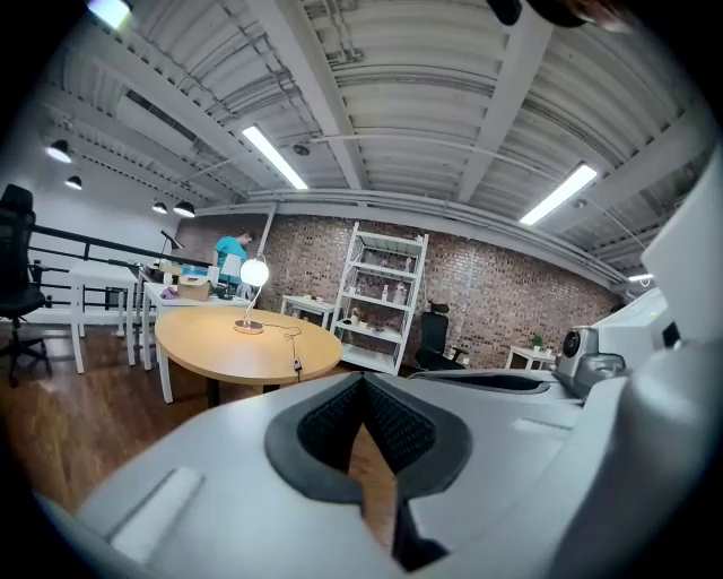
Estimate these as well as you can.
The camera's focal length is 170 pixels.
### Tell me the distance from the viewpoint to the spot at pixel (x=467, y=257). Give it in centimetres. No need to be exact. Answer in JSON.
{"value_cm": 254}

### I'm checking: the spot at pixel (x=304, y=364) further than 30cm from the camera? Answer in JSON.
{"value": true}

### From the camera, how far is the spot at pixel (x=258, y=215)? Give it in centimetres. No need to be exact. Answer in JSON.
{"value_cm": 352}

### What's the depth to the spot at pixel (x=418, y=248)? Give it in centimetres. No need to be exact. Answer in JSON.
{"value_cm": 220}

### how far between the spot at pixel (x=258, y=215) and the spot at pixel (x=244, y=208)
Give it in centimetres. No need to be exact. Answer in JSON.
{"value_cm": 60}

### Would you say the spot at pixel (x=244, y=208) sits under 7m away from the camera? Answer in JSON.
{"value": true}

